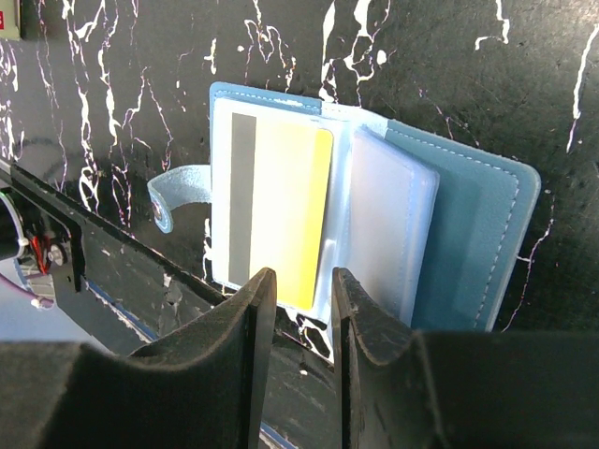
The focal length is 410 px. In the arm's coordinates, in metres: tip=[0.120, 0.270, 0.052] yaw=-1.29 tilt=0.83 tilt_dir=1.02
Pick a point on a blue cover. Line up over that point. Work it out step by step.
Blue cover: pixel (489, 189)
Where the gripper would land: (347, 251)
Error right in the picture: about 0.054 m
Error up in the picture: about 0.033 m
Picture right, in the arm's axes = (cos(yaw), sin(yaw)) = (cos(-1.29), sin(-1.29)) = (0.277, -0.961)
Picture up, in the arm's axes = (-sin(yaw), cos(yaw)) = (0.961, 0.277)
Move = error right * picture right + error up * picture up = 0.054 * (0.277, -0.961) + 0.033 * (0.961, 0.277) = (0.047, -0.043) m
Target = tip + move = (0.120, 0.270) + (0.047, -0.043) = (0.167, 0.227) m
Length of the move = sqrt(0.047^2 + (-0.043)^2) = 0.064 m
Lined up already (within 0.02 m)? 0.064 >= 0.02, so no
